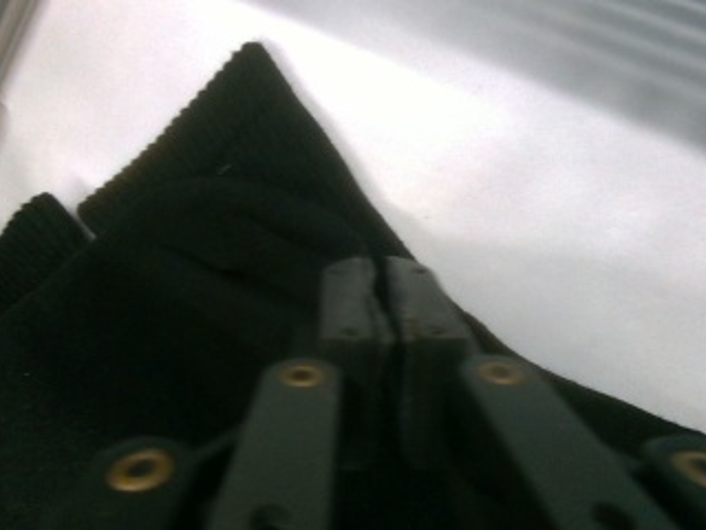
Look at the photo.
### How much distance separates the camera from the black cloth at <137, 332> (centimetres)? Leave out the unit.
12.4

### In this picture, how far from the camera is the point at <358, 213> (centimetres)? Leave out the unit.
10.9

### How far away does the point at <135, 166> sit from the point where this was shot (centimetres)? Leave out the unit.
13.8

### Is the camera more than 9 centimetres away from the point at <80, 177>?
Yes

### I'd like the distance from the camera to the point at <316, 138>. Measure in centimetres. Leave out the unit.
11.6

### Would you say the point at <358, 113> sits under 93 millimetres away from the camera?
No

